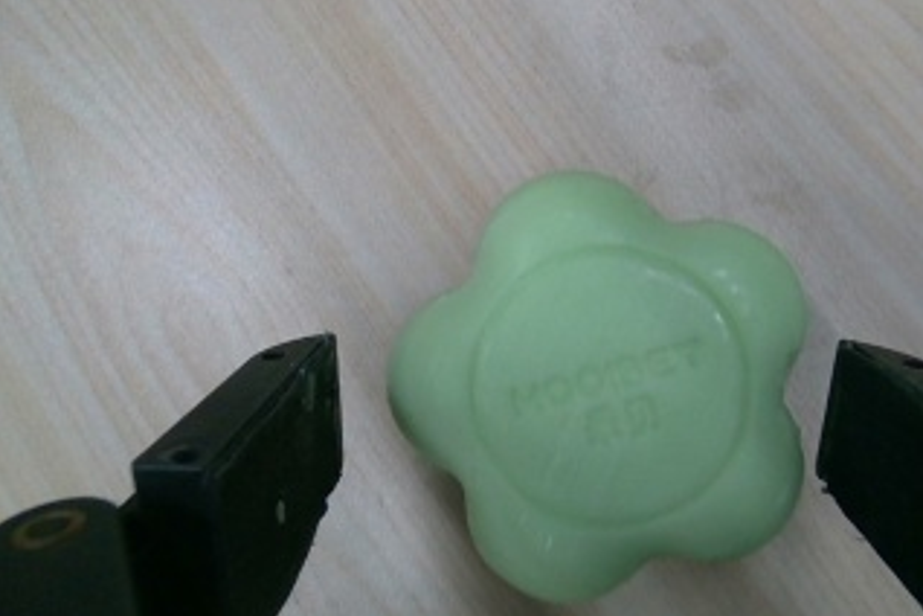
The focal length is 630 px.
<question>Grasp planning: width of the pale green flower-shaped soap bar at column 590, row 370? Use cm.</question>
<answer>5.7 cm</answer>
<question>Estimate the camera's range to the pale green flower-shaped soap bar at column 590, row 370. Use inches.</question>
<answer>3.5 in</answer>
